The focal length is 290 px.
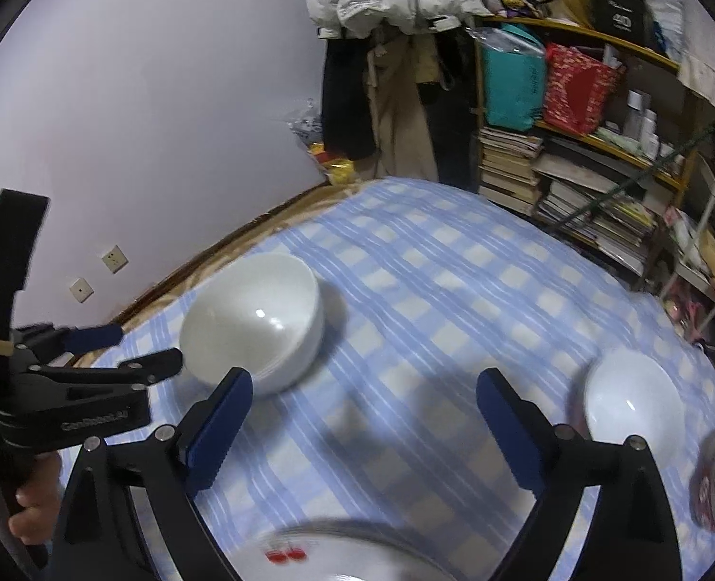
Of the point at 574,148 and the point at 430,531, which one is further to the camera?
the point at 574,148

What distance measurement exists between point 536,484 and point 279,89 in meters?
1.194

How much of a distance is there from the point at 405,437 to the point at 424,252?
0.207 meters

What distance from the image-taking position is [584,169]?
64.3cm

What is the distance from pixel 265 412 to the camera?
0.230 m

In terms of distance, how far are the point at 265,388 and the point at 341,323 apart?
0.326 ft

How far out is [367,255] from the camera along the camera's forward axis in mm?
339

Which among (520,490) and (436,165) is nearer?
(520,490)

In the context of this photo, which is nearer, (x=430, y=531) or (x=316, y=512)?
(x=430, y=531)

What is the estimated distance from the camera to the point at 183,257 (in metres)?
1.045

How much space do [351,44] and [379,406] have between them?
0.945 meters

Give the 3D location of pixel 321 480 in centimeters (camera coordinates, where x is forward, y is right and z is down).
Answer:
(18.7, -2.8, 14.3)

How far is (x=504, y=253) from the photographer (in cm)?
30.9

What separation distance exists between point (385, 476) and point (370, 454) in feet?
0.070

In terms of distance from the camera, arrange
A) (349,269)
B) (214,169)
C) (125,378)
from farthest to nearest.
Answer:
(214,169) > (349,269) > (125,378)

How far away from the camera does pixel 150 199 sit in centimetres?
84.1

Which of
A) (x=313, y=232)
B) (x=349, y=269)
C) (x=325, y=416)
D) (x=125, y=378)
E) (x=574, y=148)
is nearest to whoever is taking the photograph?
(x=125, y=378)

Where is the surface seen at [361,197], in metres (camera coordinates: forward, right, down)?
(0.456, 0.006, -0.148)

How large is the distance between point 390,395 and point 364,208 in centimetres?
28.6

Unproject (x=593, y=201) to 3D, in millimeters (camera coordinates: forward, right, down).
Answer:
(588, 646, -245)

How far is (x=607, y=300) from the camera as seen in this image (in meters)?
0.240

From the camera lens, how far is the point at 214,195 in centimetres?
99.3

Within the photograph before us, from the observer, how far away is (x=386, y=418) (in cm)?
21.2
